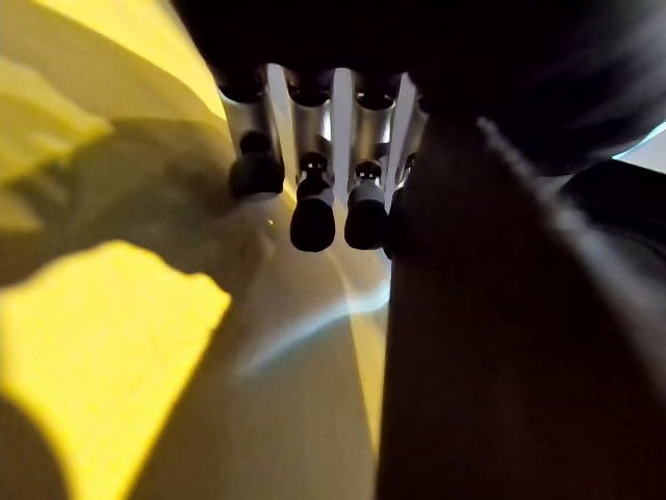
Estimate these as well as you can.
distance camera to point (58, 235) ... 53 mm.
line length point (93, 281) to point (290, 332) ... 52 mm.
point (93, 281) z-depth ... 56 mm.
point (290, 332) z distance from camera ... 97 mm.
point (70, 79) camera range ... 60 mm.
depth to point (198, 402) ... 66 mm.
